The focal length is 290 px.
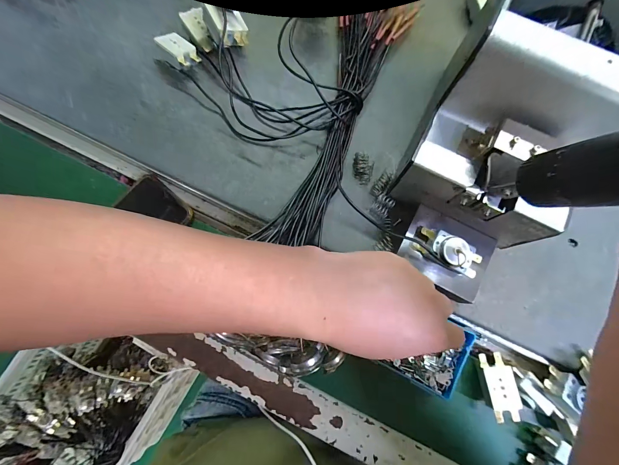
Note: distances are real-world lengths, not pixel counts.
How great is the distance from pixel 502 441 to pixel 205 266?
1.105 feet

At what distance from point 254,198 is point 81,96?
236 millimetres

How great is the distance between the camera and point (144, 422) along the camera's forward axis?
633mm

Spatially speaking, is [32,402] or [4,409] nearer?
[4,409]

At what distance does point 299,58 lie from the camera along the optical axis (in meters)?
0.344

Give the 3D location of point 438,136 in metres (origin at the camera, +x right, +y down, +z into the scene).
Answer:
(0.105, -0.078, 0.235)

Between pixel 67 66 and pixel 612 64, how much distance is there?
1.645 ft

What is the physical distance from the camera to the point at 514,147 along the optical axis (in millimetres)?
203

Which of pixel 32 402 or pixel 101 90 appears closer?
pixel 101 90

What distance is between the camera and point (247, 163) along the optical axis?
311mm

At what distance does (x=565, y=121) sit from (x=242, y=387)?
35.4 centimetres

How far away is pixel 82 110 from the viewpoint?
32.7cm

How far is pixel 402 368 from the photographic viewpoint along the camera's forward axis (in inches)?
11.20

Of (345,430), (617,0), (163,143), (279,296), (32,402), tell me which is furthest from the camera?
(32,402)

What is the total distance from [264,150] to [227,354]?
22.0cm

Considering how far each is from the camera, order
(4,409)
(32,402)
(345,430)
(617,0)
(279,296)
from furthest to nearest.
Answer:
(32,402), (4,409), (345,430), (617,0), (279,296)

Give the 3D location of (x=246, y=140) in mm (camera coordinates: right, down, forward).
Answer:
(-69, -101, 317)

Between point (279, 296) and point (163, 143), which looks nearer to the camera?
point (279, 296)

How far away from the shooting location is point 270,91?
0.333 m

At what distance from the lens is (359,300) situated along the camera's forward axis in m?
0.172

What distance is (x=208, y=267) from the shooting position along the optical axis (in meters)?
0.146

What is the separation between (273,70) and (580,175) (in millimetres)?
308

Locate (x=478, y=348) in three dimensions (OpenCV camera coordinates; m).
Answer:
(0.178, 0.122, 0.302)
